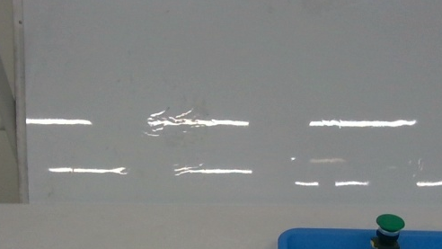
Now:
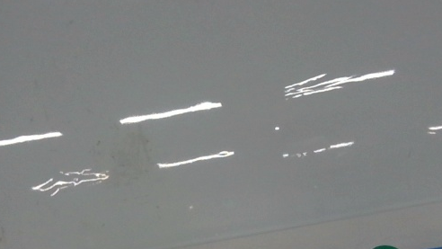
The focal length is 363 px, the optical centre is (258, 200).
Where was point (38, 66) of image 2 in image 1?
[135, 38]
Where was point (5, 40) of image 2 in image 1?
[115, 15]
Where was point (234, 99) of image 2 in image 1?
[284, 92]
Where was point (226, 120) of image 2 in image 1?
[275, 108]
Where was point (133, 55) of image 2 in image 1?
[211, 43]
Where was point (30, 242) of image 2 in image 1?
[93, 180]
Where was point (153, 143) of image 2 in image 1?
[212, 116]
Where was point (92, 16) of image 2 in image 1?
[186, 8]
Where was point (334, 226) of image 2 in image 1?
[348, 210]
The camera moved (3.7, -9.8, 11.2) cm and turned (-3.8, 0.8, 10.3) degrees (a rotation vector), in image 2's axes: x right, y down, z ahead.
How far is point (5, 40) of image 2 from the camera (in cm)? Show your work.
In image 1: (115, 15)
Lens distortion: small
With the camera's turn undone = (115, 15) rotated by (3.8, -0.8, -10.3) degrees = (70, 13)
Parallax in x = 70 - 5 = 65 px
Pixels from centre = 70 - 258 = -188 px
Depth = (focal length * move right - pixels from centre * move ahead) / parallax = (363 * 3.7 - (-188) * 11.2) / 65 = (1343.1 - (-2105.6)) / 65 = 3448.7 / 65 = 53.1 cm
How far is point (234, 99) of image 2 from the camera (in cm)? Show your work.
In image 1: (284, 92)
Lens distortion: small
With the camera's turn undone = (284, 92) rotated by (3.8, -0.8, -10.3) degrees = (257, 63)
Parallax in y = 63 - 99 = -36 px
Pixels from centre = 63 - 200 = -137 px
Depth = (focal length * move down - pixels from centre * move ahead) / parallax = (363 * (-9.8) - (-137) * 11.2) / (-36) = (-3557.4 - (-1534.4)) / (-36) = -2023 / (-36) = 56.2 cm
